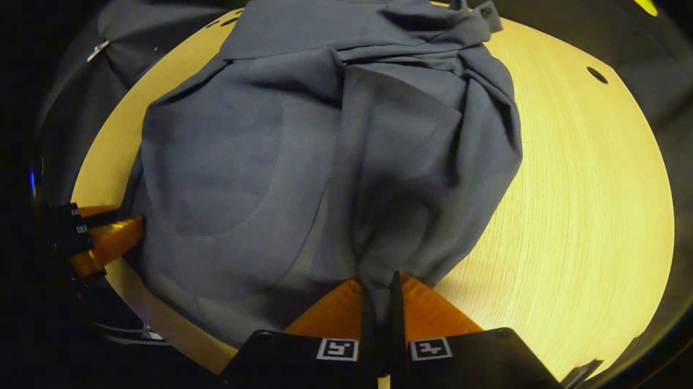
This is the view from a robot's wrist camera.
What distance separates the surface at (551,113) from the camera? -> Roughly 17.0 centimeters
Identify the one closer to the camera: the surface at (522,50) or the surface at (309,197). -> The surface at (309,197)
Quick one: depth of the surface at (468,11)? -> Roughly 14.3 centimeters
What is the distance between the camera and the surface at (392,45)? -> Roughly 20.2 centimeters
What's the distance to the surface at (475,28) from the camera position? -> Roughly 16.2 centimeters
